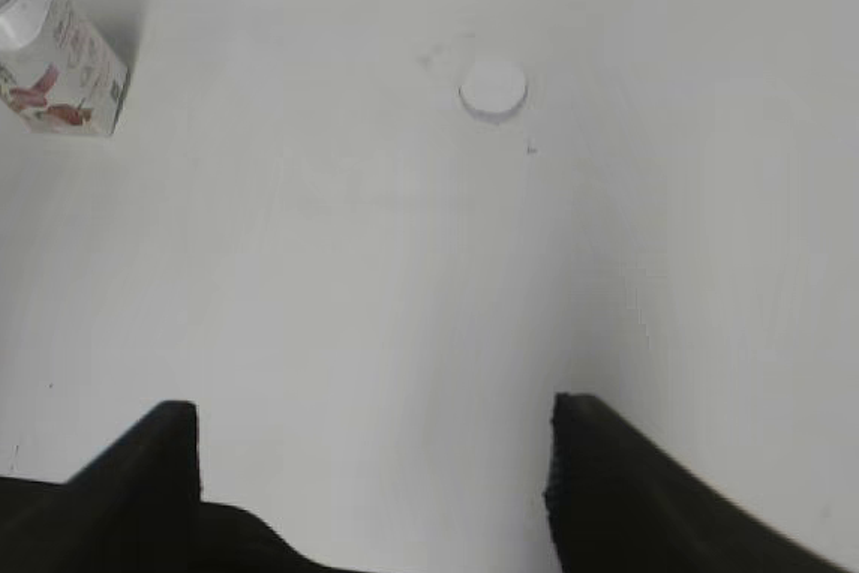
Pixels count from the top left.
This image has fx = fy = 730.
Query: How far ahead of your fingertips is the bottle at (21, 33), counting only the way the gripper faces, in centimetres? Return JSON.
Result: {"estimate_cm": 32.6}
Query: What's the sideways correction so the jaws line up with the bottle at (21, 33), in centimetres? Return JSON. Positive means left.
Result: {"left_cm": 18.3}
